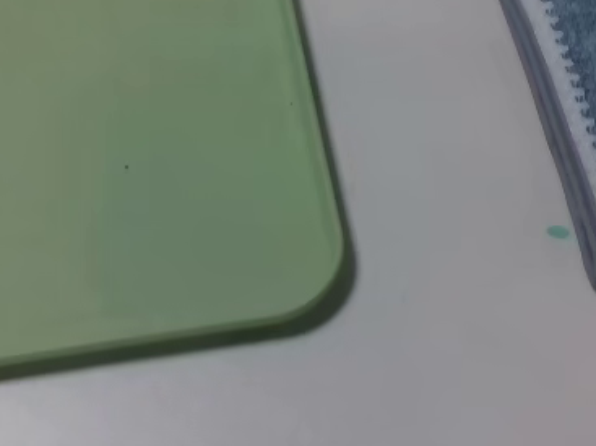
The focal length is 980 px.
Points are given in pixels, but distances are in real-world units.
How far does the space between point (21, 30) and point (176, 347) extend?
0.183 meters

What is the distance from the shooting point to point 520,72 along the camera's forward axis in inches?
17.61

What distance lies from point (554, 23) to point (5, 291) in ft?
0.866

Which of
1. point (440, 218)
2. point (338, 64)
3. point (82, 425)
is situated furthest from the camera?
point (338, 64)

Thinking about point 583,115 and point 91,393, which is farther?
point 583,115

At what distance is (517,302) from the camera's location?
1.280 feet

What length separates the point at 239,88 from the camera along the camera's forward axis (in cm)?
44.3

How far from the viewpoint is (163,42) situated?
457mm

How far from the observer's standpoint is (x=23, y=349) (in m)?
0.380

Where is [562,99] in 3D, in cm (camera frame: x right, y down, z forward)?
(11.3, -5.3, 42.8)

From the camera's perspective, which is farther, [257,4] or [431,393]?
[257,4]

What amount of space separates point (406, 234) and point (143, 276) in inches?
4.25

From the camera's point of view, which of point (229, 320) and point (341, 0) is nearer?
point (229, 320)

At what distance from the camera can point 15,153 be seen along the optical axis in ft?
1.401

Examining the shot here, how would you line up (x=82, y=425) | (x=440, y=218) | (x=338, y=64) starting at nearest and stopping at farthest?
(x=82, y=425)
(x=440, y=218)
(x=338, y=64)

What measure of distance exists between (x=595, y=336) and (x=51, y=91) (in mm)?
254

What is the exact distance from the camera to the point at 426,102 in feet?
1.439

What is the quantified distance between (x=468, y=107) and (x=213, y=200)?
0.395 ft

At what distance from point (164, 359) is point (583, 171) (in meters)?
0.185

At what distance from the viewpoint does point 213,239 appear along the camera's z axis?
1.324 ft

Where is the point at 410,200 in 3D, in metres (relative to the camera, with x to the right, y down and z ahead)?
(0.047, -0.010, 0.413)

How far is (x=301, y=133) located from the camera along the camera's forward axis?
1.409 feet

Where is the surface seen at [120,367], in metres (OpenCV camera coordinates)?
(-0.068, 0.055, 0.378)
